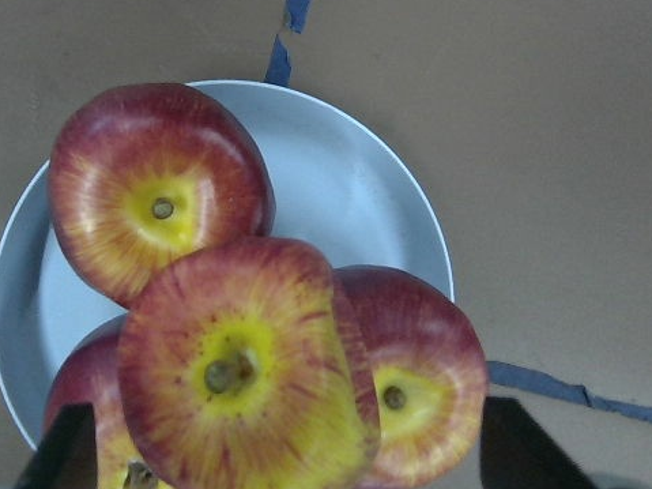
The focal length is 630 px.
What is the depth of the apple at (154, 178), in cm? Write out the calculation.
Real size ≈ 6.7 cm
Opposite edges: (56, 232), (246, 130)
Apparent size = sqrt((246 - 56)^2 + (232 - 130)^2) = 216 px
Distance from the camera = focal length * real size / apparent size = 630 * 6.7 / 216 = 19.5 cm
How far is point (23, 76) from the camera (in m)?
0.255
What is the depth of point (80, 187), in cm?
19.2
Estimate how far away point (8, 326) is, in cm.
24.6
